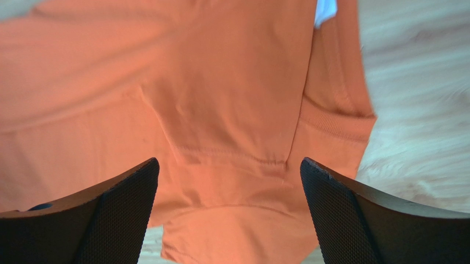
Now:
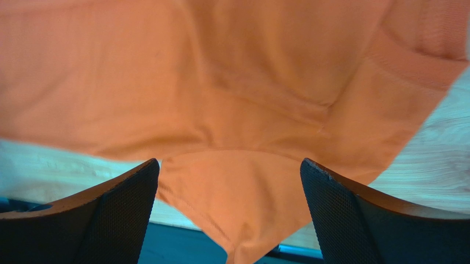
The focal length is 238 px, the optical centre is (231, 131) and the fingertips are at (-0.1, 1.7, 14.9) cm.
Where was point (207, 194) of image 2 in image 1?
[207, 248]
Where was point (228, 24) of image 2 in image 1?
[189, 114]
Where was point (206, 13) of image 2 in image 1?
[171, 109]
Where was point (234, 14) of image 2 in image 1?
[192, 106]
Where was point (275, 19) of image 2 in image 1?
[225, 105]
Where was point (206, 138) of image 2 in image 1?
[193, 202]
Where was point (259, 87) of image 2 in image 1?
[225, 156]
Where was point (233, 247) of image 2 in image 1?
out of view
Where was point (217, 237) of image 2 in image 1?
out of view
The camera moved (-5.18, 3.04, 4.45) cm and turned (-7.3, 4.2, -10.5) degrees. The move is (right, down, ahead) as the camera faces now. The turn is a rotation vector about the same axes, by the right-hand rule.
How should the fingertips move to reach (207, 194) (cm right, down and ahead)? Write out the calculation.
In image 1: (207, 248)
Lens distortion: small
With the camera's turn undone = (207, 248) rotated by (7.3, -4.2, 10.5) degrees = (173, 206)
Disparity in x = 173 − 207 = -34 px
Pixels from centre = 173 − 231 = -58 px
Depth = (focal length × move right − pixels from centre × move ahead) / disparity = (238 × (-5.18) − (-58) × 4.45) / (-34) = (-1232.84 − (-258.1)) / (-34) = -974.74 / (-34) = 28.7 cm
Right of the camera = (x − centre x) × depth / focal length = (207 − 231) × 28.7 / 238 = -2.9 cm
Down from the camera = (y − centre y) × depth / focal length = (194 − 131) × 28.7 / 238 = 7.6 cm
Offset = (right, down, depth) − fingertips = (-2.9, 7.6, 28.7) − (-0.1, 1.7, 14.9) = (-2.8, 5.9, 13.8) cm
Would closing now pinch that exact spot? no
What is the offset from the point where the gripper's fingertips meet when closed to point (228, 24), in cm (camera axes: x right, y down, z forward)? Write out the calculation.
In image 1: (189, 114)
Lens distortion: small
With the camera's turn undone = (189, 114) rotated by (7.3, -4.2, 10.5) degrees = (177, 73)
Disparity in x = 177 − 228 = -51 px
Pixels from centre = 177 − 231 = -54 px
Depth = (focal length × move right − pixels from centre × move ahead) / disparity = (238 × (-5.18) − (-54) × 4.45) / (-51) = (-1232.84 − (-240.3)) / (-51) = -992.54 / (-51) = 19.5 cm
Right of the camera = (x − centre x) × depth / focal length = (228 − 231) × 19.5 / 238 = -0.2 cm
Down from the camera = (y − centre y) × depth / focal length = (24 − 131) × 19.5 / 238 = -8.8 cm
Offset = (right, down, depth) − fingertips = (-0.2, -8.8, 19.5) − (-0.1, 1.7, 14.9) = (-0.1, -10.5, 4.6) cm
Would closing now pinch that exact spot? no
